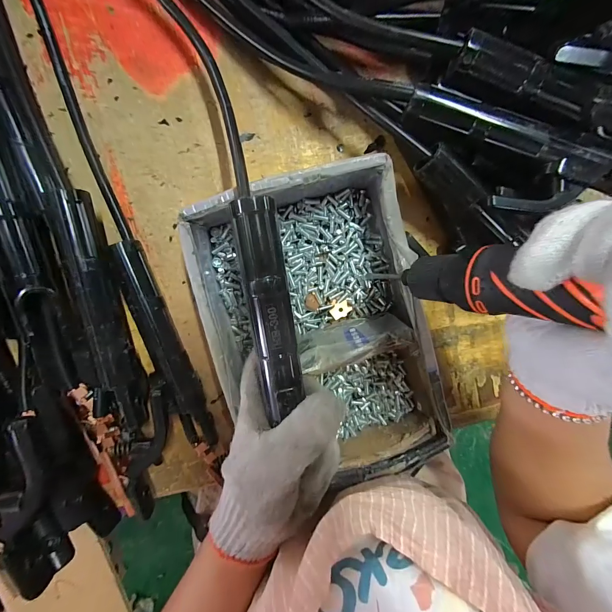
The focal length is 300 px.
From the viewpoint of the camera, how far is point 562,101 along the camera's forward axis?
0.218 meters

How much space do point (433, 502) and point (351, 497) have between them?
0.054 metres

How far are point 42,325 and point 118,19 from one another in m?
0.261

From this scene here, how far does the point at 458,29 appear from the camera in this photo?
0.765 ft

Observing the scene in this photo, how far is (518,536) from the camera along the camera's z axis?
10.45 inches

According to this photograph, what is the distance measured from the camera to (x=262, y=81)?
26.9 centimetres

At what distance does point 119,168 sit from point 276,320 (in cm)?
20.5

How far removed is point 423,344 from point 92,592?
55.7 centimetres

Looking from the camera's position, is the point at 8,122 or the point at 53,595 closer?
the point at 8,122

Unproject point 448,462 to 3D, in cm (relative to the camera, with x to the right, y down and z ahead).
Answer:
(19.1, 21.0, 40.2)

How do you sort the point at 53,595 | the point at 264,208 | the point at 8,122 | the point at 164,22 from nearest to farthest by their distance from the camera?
the point at 264,208 → the point at 8,122 → the point at 164,22 → the point at 53,595

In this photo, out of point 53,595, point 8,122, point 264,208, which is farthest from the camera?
point 53,595

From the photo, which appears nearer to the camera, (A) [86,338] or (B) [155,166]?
(A) [86,338]

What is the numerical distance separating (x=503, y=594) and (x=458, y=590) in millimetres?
23

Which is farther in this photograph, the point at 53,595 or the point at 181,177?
the point at 53,595

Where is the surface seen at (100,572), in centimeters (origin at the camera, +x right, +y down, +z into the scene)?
(-28.8, 37.4, 42.1)

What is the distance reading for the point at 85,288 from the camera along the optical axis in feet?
0.736

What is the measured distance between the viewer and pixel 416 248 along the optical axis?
292 millimetres

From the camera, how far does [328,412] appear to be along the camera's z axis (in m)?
0.184

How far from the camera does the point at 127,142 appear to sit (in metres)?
0.261

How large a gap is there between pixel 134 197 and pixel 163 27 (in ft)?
0.473

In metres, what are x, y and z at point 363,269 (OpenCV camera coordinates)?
(0.054, -0.034, 0.285)

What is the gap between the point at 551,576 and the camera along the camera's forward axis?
0.216 metres
